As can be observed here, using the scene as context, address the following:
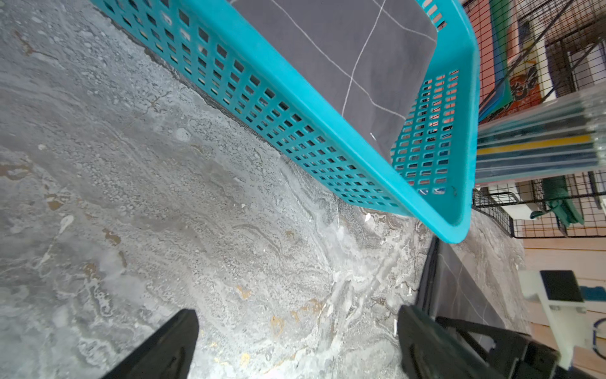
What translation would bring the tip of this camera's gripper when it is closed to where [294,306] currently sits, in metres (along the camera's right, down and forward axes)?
(-0.003, 0.047, 0.099)

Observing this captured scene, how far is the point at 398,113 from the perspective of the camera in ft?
0.66

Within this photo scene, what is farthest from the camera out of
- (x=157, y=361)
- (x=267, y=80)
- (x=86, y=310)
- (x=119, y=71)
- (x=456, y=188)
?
(x=456, y=188)

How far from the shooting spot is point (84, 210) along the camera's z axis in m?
0.13

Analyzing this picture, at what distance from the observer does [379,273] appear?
0.26 meters

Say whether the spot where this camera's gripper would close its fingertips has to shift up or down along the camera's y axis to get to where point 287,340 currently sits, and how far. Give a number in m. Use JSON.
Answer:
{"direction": "down", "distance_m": 0.071}

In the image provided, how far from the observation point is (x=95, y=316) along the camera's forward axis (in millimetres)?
127

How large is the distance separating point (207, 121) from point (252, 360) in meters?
0.18

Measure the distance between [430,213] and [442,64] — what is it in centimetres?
21.6

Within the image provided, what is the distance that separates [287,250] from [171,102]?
0.15 meters

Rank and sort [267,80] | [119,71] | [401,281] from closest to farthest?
[267,80]
[119,71]
[401,281]

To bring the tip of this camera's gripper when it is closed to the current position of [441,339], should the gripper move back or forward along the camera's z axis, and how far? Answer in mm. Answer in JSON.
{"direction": "back", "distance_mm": 25}

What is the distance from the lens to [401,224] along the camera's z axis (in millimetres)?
293

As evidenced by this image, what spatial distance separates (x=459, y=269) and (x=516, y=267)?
28.8 cm

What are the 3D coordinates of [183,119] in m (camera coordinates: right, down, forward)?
(-0.091, -0.054, 0.168)

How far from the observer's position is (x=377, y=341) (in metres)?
0.24

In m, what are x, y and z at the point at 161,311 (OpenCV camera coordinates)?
(-0.093, 0.075, 0.144)

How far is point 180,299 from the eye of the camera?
15.0cm

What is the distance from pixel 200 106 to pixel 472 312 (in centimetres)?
49.0

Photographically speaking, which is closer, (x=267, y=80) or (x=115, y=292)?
(x=267, y=80)

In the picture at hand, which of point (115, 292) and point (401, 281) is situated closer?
point (115, 292)

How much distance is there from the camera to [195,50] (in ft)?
0.41

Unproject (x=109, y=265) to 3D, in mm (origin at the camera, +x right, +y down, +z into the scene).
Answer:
(-119, 43, 134)

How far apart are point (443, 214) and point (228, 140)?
0.623ft

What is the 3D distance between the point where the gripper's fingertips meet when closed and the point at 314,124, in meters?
0.09

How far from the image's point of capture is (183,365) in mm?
86

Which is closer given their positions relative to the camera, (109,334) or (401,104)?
(109,334)
